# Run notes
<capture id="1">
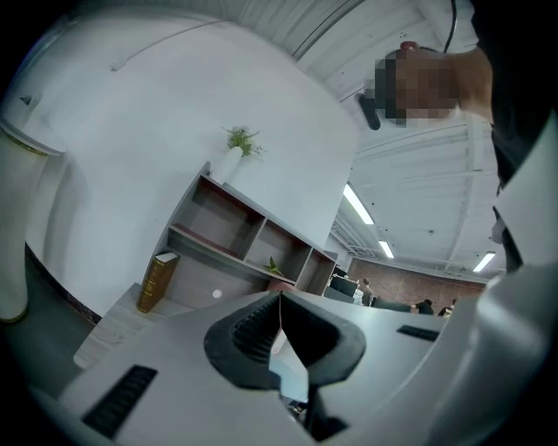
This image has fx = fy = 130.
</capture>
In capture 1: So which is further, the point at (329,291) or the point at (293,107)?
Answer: the point at (329,291)
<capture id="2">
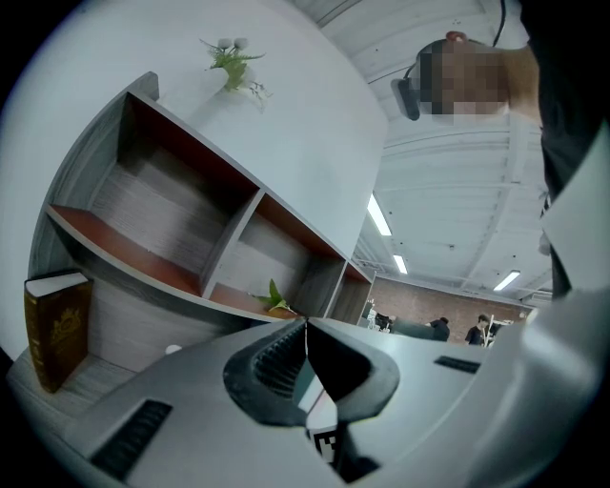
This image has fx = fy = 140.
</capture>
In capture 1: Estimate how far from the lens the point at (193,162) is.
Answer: around 513 millimeters
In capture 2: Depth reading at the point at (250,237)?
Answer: around 364 millimeters
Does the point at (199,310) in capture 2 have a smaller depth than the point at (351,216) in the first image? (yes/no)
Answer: yes
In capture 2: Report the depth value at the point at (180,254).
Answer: around 259 millimeters
